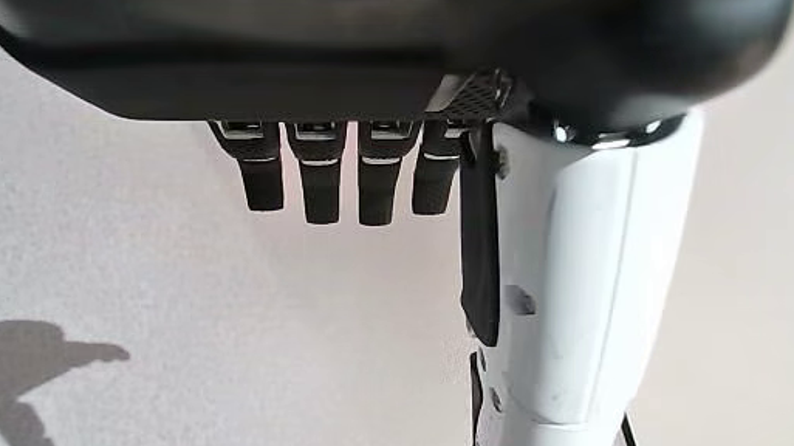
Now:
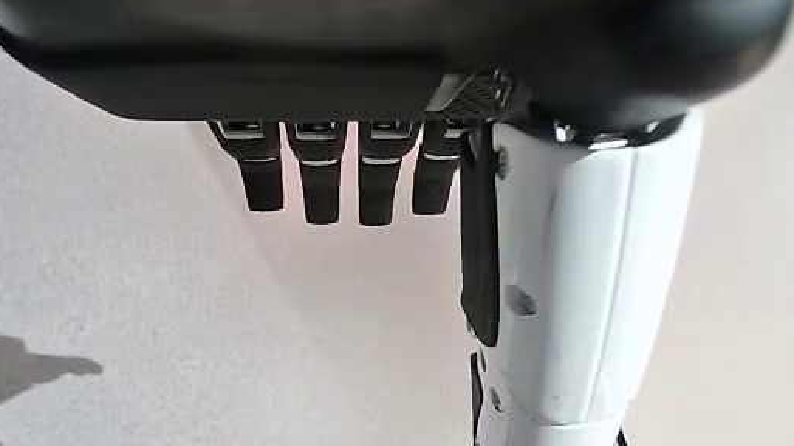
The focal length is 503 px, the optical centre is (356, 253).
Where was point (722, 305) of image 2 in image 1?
[727, 262]
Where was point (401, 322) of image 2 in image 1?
[383, 272]
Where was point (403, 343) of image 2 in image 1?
[383, 292]
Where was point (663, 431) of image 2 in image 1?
[660, 391]
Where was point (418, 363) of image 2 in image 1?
[399, 313]
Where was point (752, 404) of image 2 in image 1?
[754, 364]
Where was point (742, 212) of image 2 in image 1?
[752, 164]
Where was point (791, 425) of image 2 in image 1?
out of view
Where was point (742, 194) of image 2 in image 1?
[753, 145]
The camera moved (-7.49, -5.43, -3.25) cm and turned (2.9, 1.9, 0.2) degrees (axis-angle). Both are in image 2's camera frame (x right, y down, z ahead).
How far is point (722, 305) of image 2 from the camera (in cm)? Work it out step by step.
Match in image 1: (727, 262)
Lens distortion: small
With the camera's turn undone = (727, 262) rotated by (-2.9, -1.9, -0.2) degrees = (703, 286)
Parallax in x = 703 − 722 = -19 px
Pixels from centre = 703 − 356 = 347 px
Depth = (focal length × move right − pixels from centre × move ahead) / parallax = (503 × (-7.49) − 347 × (-3.25)) / (-19) = (-3767.47 − (-1127.75)) / (-19) = -2639.72 / (-19) = 138.9 cm
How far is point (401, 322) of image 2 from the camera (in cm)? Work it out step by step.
Match in image 1: (383, 272)
Lens distortion: small
With the camera's turn undone = (383, 272) rotated by (-2.9, -1.9, -0.2) degrees = (366, 297)
Parallax in x = 366 − 401 = -35 px
Pixels from centre = 366 − 356 = 10 px
Depth = (focal length × move right − pixels from centre × move ahead) / parallax = (503 × (-7.49) − 10 × (-3.25)) / (-35) = (-3767.47 − (-32.5)) / (-35) = -3734.97 / (-35) = 106.7 cm
